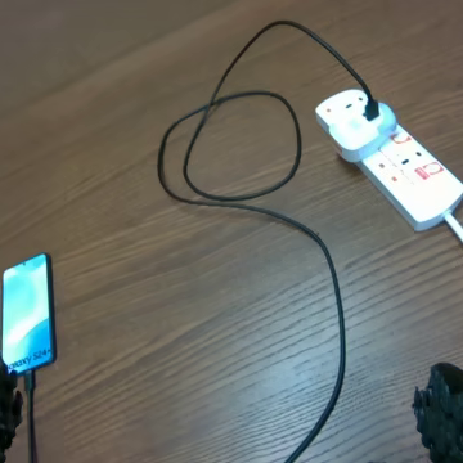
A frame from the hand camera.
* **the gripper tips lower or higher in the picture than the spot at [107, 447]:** Higher
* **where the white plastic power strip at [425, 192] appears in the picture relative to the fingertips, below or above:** Above
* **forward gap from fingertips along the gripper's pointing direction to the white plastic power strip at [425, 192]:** 341 millimeters
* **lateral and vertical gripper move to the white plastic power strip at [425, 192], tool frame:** Right 206 millimeters and down 74 millimeters
